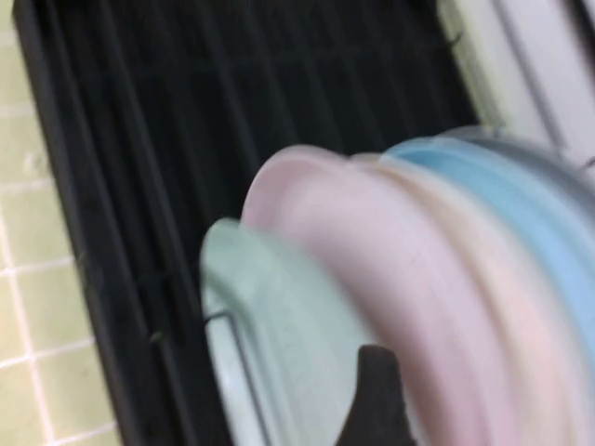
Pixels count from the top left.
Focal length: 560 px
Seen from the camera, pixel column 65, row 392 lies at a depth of 31 cm.
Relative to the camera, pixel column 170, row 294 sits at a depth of 32 cm.
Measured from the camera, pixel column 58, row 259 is 32 cm away.
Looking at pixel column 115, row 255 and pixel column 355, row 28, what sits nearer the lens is pixel column 115, row 255.
